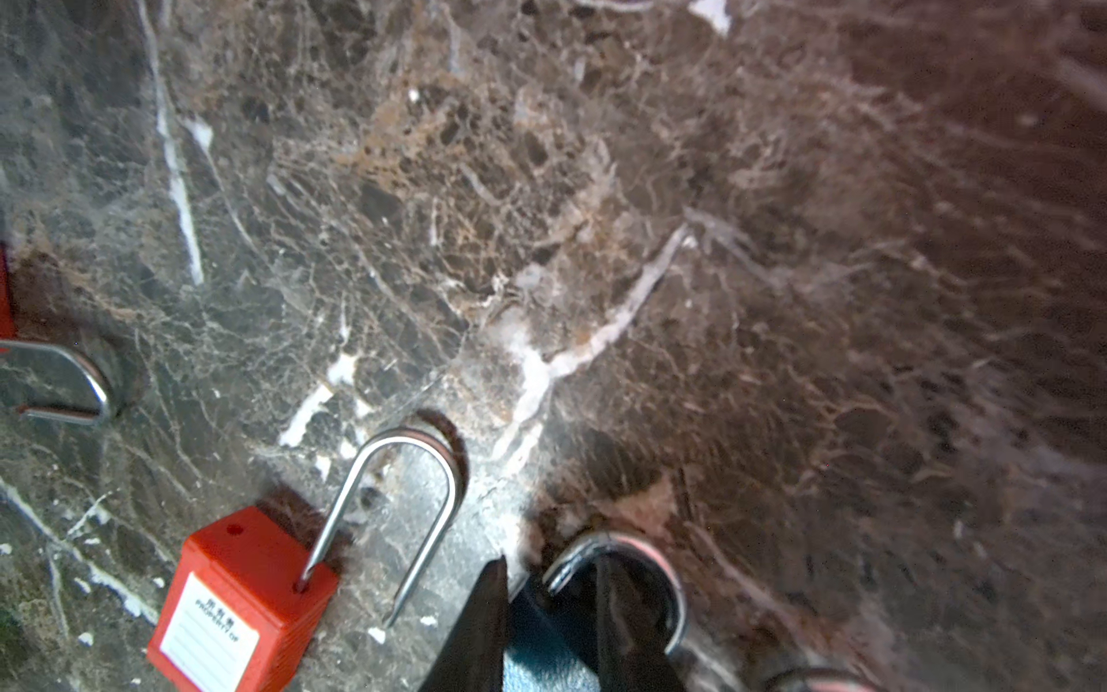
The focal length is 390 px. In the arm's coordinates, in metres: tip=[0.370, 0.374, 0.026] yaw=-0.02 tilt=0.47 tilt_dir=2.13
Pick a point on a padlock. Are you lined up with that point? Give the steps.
Padlock: at (251, 592)
Going straight down, the gripper lands at: (552, 561)
Gap right in the image ≈ -0.080 m
Gap up in the image ≈ -0.011 m
Image right, in the arm's axes = (cos(yaw), sin(yaw)) = (cos(-0.02), sin(-0.02)) = (1.000, -0.020)
Image up, in the arm's axes = (-sin(yaw), cos(yaw)) = (0.020, 1.000)
Move = gap right · image right + gap up · image up = -0.080 · (1.000, -0.020) + (-0.011) · (0.020, 1.000) = (-0.080, -0.009) m
Goal = tip + move = (0.370, 0.374) + (-0.080, -0.009) = (0.290, 0.365) m
Length of the move = √((-0.080)² + (-0.009)²) = 0.081 m
Lined up (within 0.02 m)? 0.081 ≥ 0.02, so no
